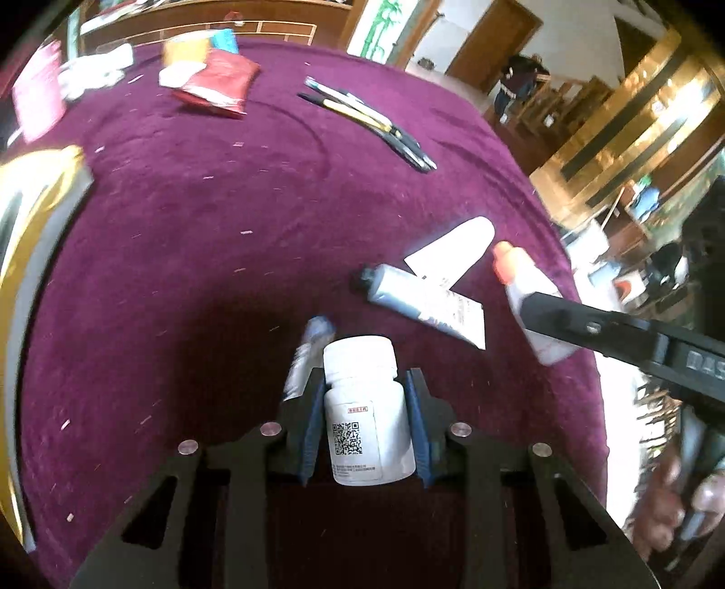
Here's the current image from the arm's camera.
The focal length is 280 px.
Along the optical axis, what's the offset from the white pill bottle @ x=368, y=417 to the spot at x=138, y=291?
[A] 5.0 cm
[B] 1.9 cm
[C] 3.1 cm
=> [C] 3.1 cm
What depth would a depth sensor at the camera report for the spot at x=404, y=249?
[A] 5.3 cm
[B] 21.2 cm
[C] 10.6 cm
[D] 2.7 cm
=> [B] 21.2 cm
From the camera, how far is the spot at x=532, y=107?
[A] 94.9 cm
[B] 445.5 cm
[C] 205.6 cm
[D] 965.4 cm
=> [C] 205.6 cm
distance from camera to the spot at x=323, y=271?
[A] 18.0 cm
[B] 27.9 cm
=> [A] 18.0 cm
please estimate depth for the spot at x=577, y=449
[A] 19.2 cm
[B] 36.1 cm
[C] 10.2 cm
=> [A] 19.2 cm
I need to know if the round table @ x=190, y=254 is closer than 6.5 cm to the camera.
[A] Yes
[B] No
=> [B] No
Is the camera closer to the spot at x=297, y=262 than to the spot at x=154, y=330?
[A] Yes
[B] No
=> [B] No
